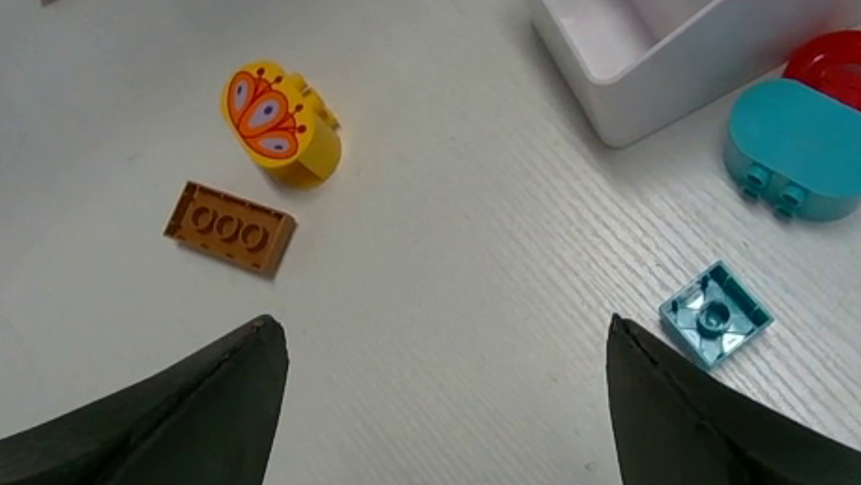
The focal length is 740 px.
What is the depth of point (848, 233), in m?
0.307
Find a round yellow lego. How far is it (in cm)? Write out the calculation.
Location: (277, 117)
Endpoints: (233, 74), (331, 172)
Size in the image = sqrt((331 - 233)^2 + (172 - 74)^2) = 139 px
Real size: about 7.0 cm
Depth = focal length * real size / size in the image = 740 * 7.0 / 139 = 37.3 cm
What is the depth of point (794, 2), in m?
0.278
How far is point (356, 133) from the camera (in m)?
0.378
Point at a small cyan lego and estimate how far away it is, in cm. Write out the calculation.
Location: (714, 317)
Endpoints: (689, 286), (739, 349)
Size in the image = sqrt((739 - 689)^2 + (349 - 286)^2) = 80 px
Real size: about 3.2 cm
Depth = focal length * real size / size in the image = 740 * 3.2 / 80 = 29.6 cm
